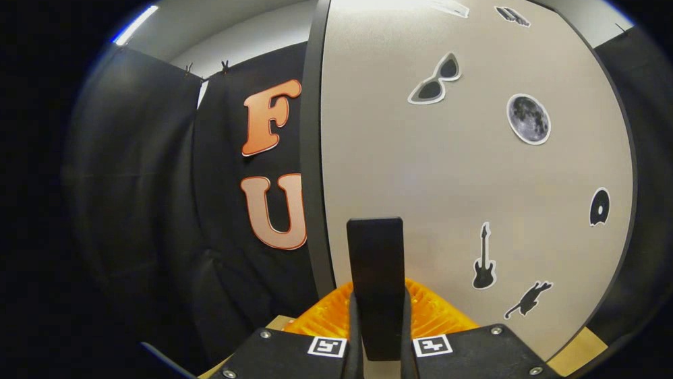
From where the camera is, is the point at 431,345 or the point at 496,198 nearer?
the point at 431,345

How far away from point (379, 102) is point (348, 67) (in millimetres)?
48

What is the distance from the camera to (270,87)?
2.690 feet

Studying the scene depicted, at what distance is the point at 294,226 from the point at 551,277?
66.3 centimetres

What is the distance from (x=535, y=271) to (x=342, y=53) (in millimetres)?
270

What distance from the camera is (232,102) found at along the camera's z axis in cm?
87.8

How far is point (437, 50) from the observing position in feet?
0.43

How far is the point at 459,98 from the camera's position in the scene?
5.03 inches

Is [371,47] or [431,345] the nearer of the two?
[431,345]

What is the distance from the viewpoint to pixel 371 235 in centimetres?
11.9

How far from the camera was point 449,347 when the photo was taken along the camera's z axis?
52 mm

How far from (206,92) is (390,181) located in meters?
1.25

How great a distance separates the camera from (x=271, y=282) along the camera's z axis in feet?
2.49

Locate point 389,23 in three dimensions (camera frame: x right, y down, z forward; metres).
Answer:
(0.037, -0.174, 0.141)

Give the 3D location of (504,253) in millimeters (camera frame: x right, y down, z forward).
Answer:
(121, 57, 123)

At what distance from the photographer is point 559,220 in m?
0.11

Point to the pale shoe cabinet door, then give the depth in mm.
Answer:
(467, 159), 129 mm

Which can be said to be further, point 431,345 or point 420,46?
point 420,46

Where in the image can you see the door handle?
[376,274]
